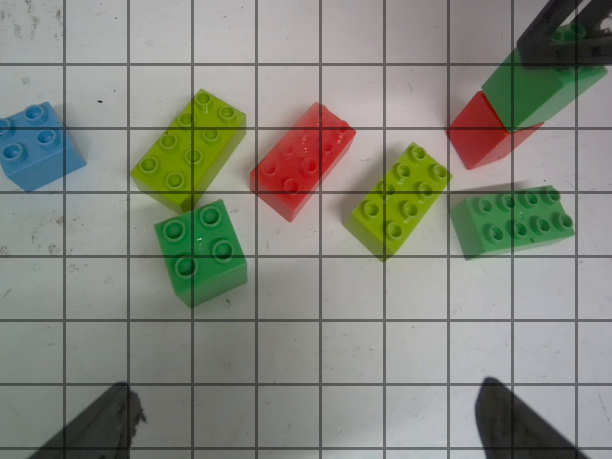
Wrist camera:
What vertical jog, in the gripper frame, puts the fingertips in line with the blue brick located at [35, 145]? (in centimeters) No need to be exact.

Up by 3 cm

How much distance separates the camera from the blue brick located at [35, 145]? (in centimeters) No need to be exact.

18 cm

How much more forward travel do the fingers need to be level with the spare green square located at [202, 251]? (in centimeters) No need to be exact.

6 cm

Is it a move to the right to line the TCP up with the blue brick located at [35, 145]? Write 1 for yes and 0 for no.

0

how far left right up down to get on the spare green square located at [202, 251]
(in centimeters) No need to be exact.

Left by 5 cm and up by 0 cm

